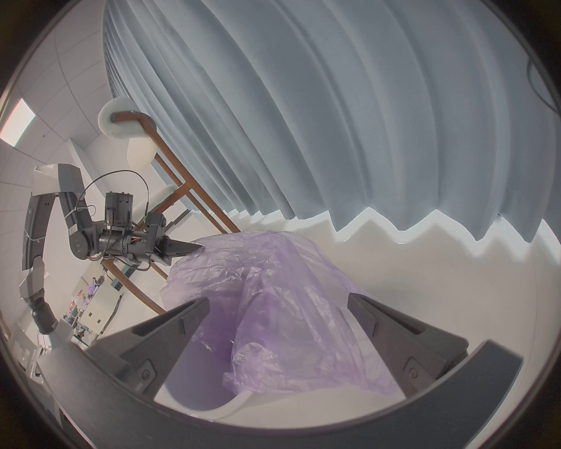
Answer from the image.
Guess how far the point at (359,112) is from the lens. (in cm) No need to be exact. about 26 centimetres
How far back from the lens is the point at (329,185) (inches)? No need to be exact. about 15 inches
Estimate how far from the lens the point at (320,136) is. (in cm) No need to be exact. about 33 centimetres
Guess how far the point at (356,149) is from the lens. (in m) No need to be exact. about 0.36 metres
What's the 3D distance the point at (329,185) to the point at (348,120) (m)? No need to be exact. about 0.18 metres
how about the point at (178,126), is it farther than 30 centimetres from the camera yep
